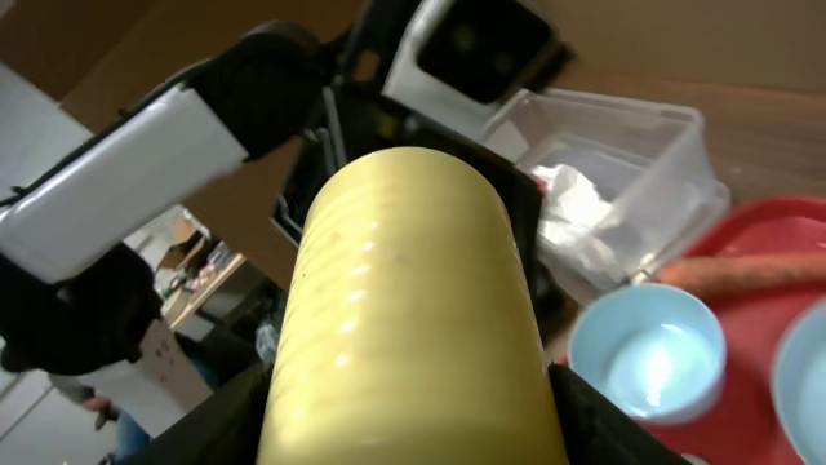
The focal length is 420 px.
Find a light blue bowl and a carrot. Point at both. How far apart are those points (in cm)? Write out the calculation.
Light blue bowl: at (647, 350), depth ≈ 38.0 cm
Carrot: at (713, 277), depth ≈ 35.5 cm
Offset in the image plane ≈ 8.2 cm
Depth offset = 38.0 - 35.5 = 2.5 cm
Total distance = √(offset in the image plane² + depth offset²) = √(8.2² + 2.5²) = 8.6 cm
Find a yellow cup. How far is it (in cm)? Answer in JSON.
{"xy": [411, 385], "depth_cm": 7.1}
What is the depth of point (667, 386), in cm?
35.1
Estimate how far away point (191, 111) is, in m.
0.229
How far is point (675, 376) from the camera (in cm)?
35.2
